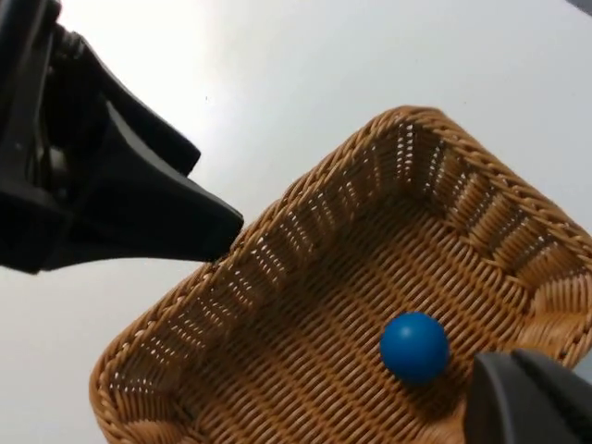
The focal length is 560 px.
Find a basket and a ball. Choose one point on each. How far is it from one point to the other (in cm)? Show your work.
Basket: at (305, 251), depth ≈ 41.5 cm
Ball: at (415, 347), depth ≈ 35.4 cm
Difference in the image plane ≈ 9.0 cm
Depth difference = 41.5 − 35.4 = 6.1 cm
Total distance = √(difference in the image plane² + depth difference²) = √(9.0² + 6.1²) = 10.9 cm
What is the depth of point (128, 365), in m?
0.362
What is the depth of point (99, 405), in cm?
34.5
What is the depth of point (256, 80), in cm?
49.9
